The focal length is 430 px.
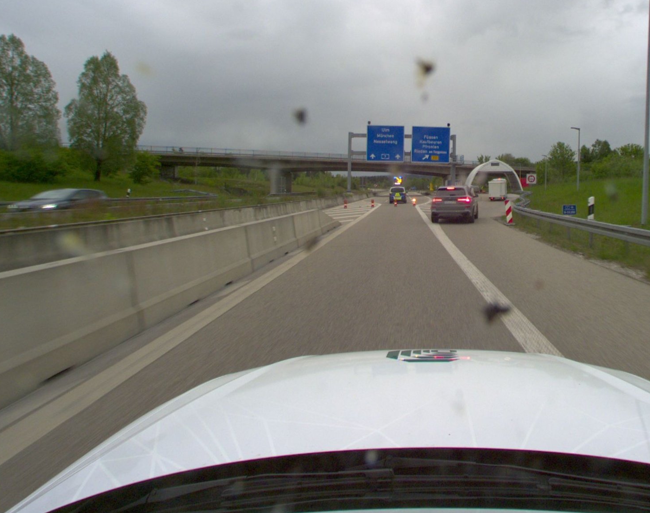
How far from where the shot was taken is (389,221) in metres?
21.5

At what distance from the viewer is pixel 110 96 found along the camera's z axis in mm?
51012

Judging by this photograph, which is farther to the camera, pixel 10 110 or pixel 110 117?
pixel 110 117

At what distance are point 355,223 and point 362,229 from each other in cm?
341

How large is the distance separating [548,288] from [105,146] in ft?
175

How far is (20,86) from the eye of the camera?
4508 centimetres

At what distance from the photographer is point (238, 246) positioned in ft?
27.3

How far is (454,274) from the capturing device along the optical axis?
7646 mm

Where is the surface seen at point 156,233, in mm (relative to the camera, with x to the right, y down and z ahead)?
(-4391, -716, 13056)

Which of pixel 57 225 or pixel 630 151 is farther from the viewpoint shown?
pixel 630 151

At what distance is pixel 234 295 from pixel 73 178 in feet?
181

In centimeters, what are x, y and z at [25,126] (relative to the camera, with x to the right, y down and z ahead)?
(-2713, -1237, 4572)

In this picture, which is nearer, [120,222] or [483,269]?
[483,269]

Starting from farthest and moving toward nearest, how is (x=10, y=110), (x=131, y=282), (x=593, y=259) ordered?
(x=10, y=110) > (x=593, y=259) > (x=131, y=282)

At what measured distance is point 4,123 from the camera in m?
44.0

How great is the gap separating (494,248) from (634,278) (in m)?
4.17

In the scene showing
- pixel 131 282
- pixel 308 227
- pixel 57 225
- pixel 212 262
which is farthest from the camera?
pixel 308 227

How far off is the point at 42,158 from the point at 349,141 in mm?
33249

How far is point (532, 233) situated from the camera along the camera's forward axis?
46.0 feet

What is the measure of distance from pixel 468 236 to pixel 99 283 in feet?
36.7

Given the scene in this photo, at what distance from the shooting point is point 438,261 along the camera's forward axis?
29.2 feet

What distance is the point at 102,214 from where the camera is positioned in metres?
12.5

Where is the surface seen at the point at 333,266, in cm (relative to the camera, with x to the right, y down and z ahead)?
(27, 19, 896)
